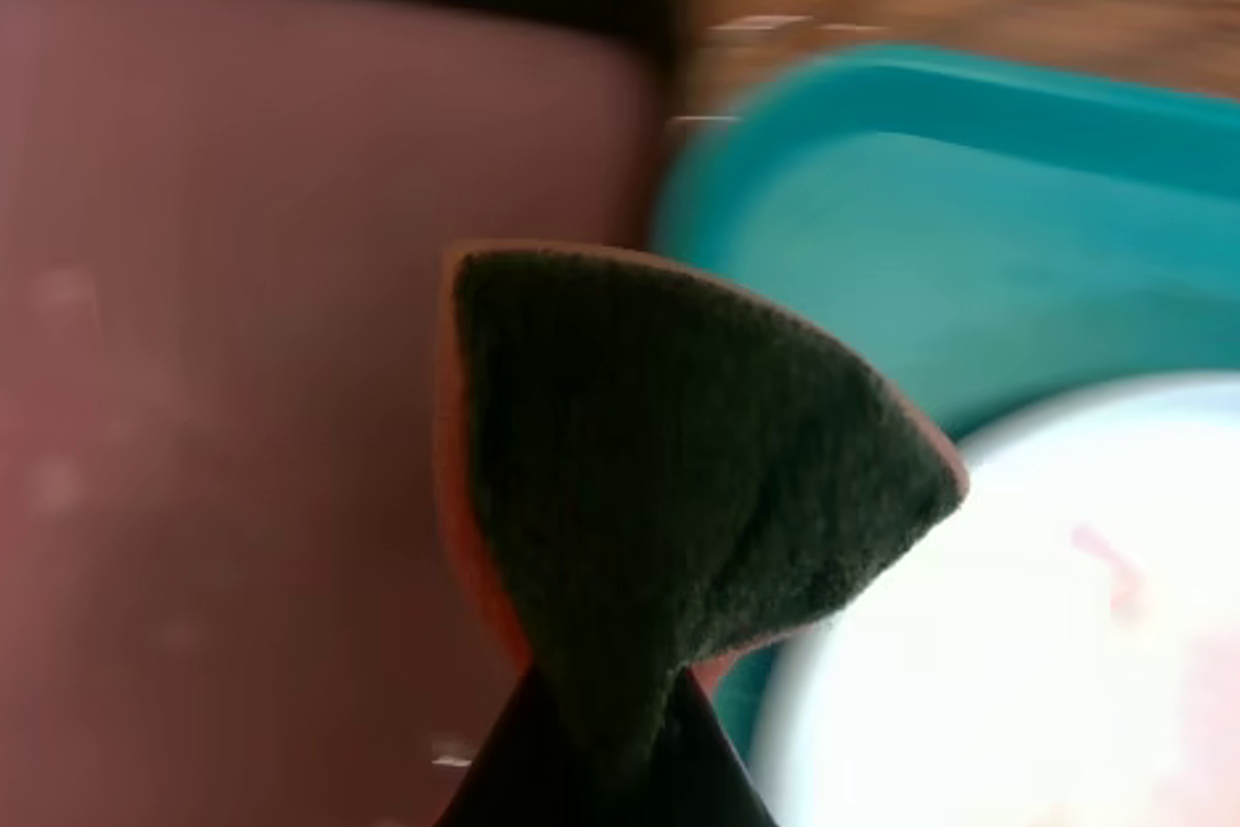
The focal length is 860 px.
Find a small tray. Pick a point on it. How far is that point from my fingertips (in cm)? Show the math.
Where the fingertips would meet: pixel (596, 698), depth ≈ 9.5 cm
Small tray: pixel (1045, 231), depth ≈ 19.7 cm
Ahead = object depth - fingertip depth = 19.7 - 9.5 = 10.2 cm
Right of the fingertips ≈ 10.2 cm
Down from the fingertips ≈ -7.1 cm
Total distance = √(ahead² + right² + down²) = √(10.2² + 10.2² + (-7.1)²) = 16.1 cm
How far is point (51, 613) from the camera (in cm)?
20.8
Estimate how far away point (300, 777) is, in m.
0.205
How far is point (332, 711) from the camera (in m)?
0.205
